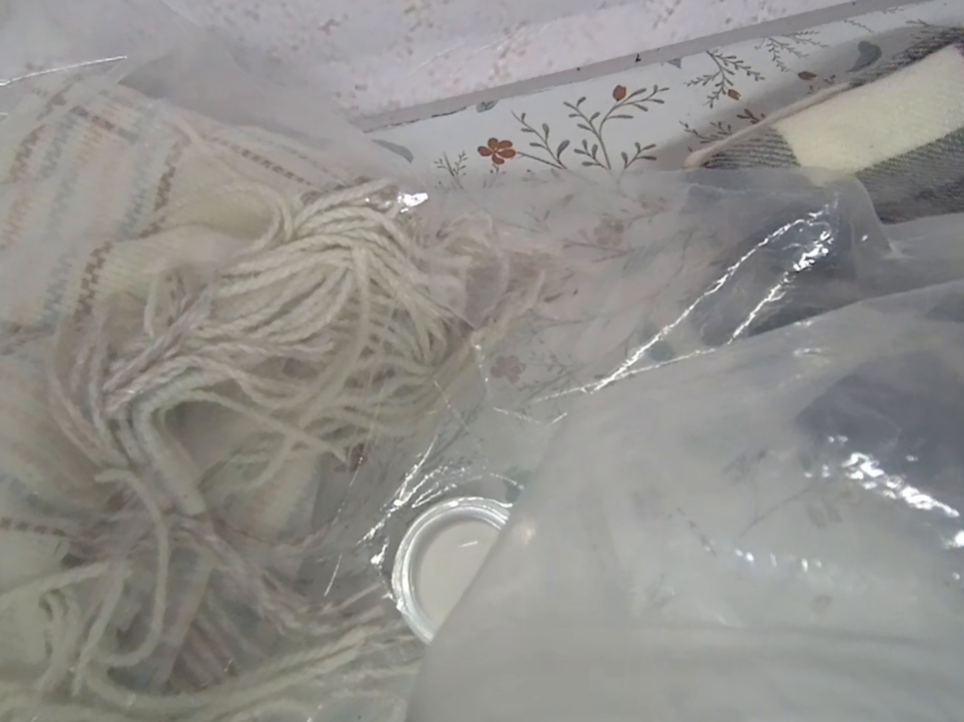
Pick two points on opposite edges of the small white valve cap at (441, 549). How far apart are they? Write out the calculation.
Physical size ~ 5.2 cm
Opposite edges: (402, 614), (475, 496)
Size in pixels = sqrt((475 - 402)**2 + (614 - 496)**2) = 139 px
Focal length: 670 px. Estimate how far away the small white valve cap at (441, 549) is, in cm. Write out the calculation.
Distance from the camera = focal length * physical size / size in pixels = 670 * 5.2 / 139 = 25.1 cm
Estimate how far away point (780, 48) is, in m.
0.383
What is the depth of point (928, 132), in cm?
29.9
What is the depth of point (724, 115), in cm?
36.1
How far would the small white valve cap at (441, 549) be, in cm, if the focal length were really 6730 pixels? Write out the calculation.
Distance from the camera = focal length * physical size / size in pixels = 6730 * 5.2 / 139 = 251.8 cm
